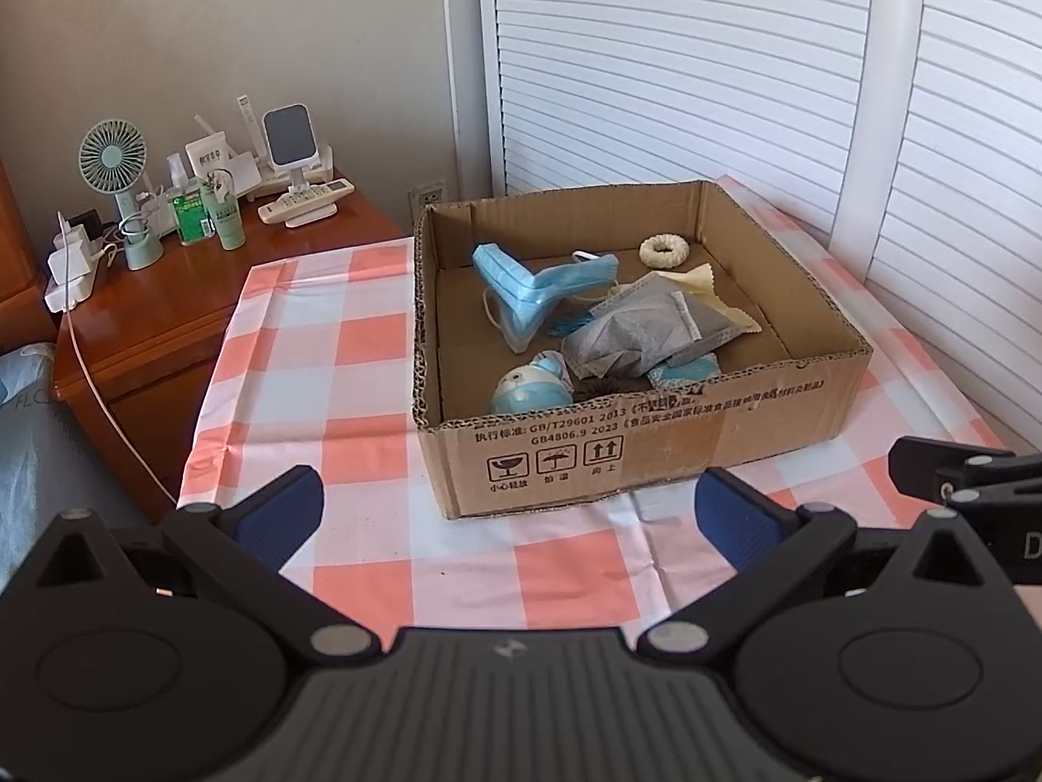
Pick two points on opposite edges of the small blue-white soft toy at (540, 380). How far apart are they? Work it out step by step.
True size ≈ 4.2 cm
Opposite edges: (495, 389), (569, 376)
Size in pixels = √((569 - 495)² + (389 - 376)²) = 75 px
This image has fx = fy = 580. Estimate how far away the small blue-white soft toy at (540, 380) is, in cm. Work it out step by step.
Depth = focal length · true size / size in pixels = 580 · 4.2 / 75 = 32.5 cm
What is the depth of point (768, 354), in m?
0.36
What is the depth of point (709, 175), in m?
0.67
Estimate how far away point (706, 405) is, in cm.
27.0
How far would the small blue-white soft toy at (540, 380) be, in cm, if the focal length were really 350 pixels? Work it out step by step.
Depth = focal length · true size / size in pixels = 350 · 4.2 / 75 = 19.6 cm
